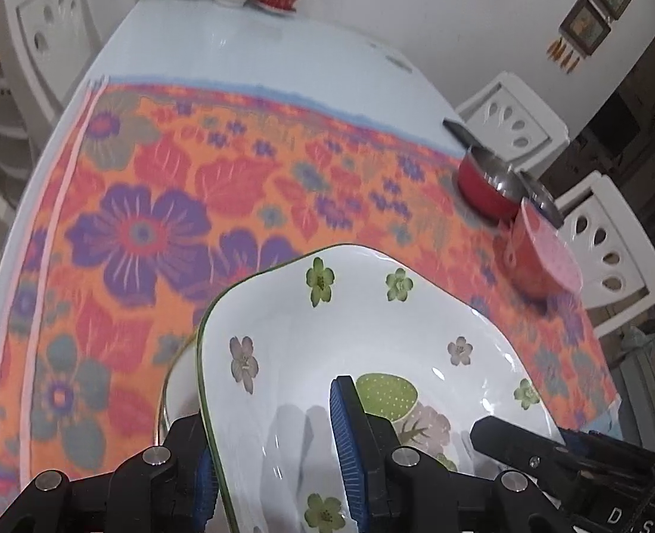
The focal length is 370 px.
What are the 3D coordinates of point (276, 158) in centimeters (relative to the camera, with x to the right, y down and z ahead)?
(-5.2, -11.4, 37.0)

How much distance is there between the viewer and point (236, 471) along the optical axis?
82mm

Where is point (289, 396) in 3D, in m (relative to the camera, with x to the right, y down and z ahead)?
(-0.014, 0.049, 0.133)

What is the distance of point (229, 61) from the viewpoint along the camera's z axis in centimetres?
49.7

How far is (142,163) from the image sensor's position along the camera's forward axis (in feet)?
0.949

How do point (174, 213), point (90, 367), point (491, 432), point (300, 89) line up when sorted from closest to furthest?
point (491, 432) < point (90, 367) < point (174, 213) < point (300, 89)

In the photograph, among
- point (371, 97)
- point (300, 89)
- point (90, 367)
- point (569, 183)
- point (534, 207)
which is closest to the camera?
point (90, 367)

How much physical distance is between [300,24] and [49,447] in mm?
993

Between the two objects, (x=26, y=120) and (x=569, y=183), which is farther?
(x=569, y=183)

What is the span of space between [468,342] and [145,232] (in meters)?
0.233

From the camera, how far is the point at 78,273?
20.4 centimetres

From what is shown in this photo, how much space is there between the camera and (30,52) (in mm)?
298

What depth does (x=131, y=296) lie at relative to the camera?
0.217 meters

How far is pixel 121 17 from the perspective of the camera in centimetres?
57.8

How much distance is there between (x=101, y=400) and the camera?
0.170 metres

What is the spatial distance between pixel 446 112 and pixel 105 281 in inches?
32.74

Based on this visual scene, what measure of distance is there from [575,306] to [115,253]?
2.103ft

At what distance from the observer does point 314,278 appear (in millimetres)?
152

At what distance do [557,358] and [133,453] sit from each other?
18.92 inches

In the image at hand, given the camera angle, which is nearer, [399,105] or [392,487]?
[392,487]

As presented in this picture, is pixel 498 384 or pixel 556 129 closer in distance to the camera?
pixel 498 384

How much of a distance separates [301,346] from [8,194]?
1358 mm

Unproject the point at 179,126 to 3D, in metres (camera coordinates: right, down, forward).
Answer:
(-0.150, -0.150, 0.341)
